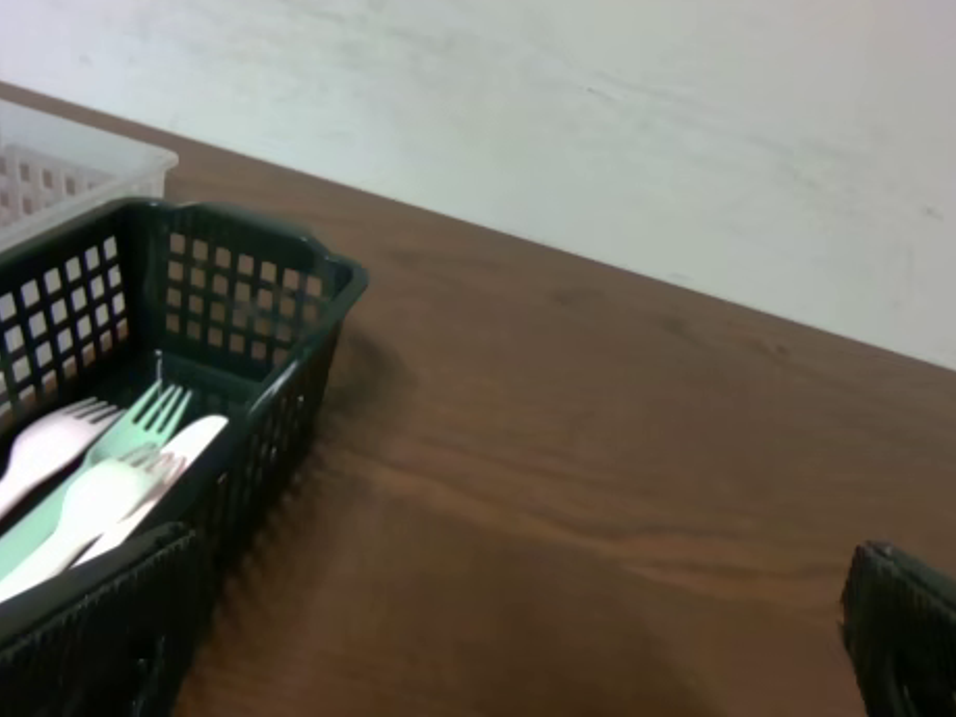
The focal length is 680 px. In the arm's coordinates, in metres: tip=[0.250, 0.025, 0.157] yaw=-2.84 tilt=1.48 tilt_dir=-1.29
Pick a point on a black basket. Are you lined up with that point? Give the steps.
Black basket: pixel (219, 300)
Going straight down, the gripper lands: below the picture
Gap right in the picture ≈ -0.137 m
Gap up in the picture ≈ 0.242 m
Picture right, in the arm's axes = (cos(yaw), sin(yaw)) = (cos(-2.84), sin(-2.84)) = (-0.955, -0.297)
Picture up, in the arm's axes = (-sin(yaw), cos(yaw)) = (0.297, -0.955)
Move = gap right × picture right + gap up × picture up = -0.137 × (-0.955, -0.297) + 0.242 × (0.297, -0.955) = (0.203, -0.190) m
Target = tip + move = (0.250, 0.025) + (0.203, -0.190) = (0.453, -0.165) m
Distance to move = √(0.203² + (-0.190)²) = 0.278 m
Lined up (within 0.02 m)? 0.278 ≥ 0.02, so no
